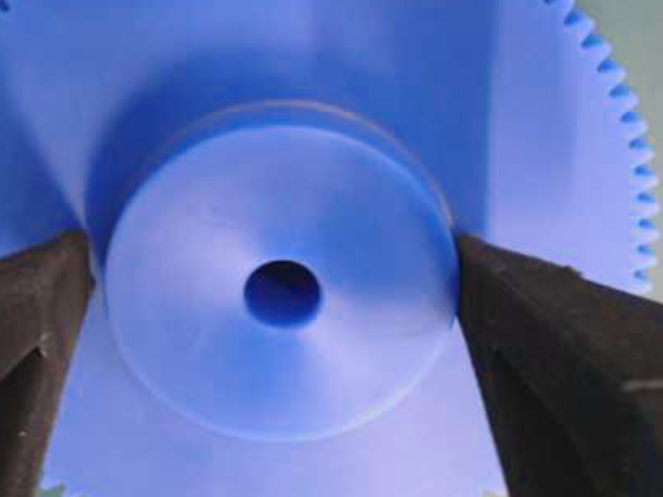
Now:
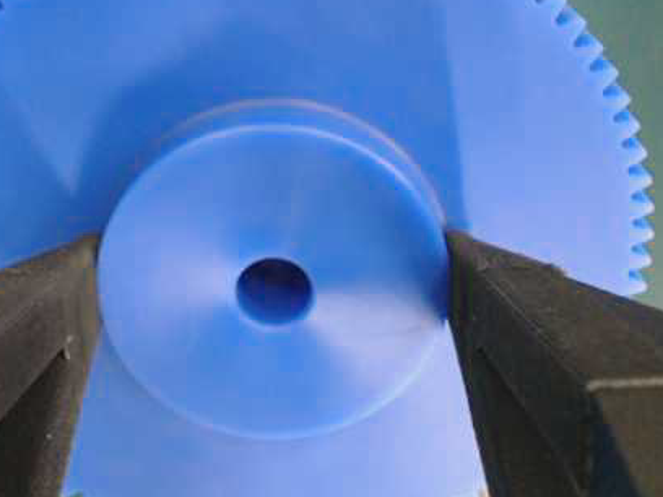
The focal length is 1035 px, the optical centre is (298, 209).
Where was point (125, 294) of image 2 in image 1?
moved
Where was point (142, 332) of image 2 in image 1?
moved
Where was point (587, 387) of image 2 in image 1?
on the gripper
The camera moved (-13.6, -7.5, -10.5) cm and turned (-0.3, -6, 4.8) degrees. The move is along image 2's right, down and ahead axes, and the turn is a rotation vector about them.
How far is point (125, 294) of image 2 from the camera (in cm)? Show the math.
Same point in image 1: it moved, so can't triangulate
Depth ≈ 16.0 cm
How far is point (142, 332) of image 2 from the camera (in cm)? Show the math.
Same point in image 1: it moved, so can't triangulate
Depth ≈ 16.3 cm
